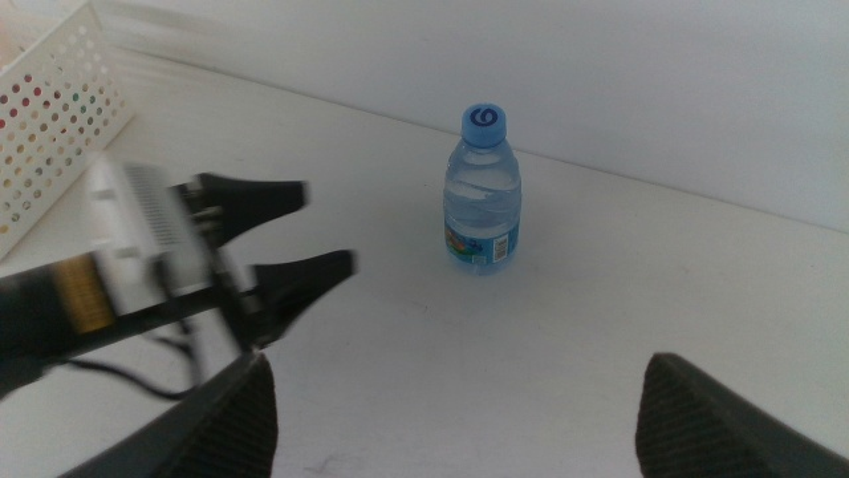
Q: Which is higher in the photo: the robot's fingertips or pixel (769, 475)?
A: the robot's fingertips
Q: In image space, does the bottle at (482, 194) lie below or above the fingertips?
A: above
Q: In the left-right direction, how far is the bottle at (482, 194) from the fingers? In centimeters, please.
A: right by 3.5 centimeters
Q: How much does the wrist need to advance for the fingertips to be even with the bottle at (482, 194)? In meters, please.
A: 0.330 meters
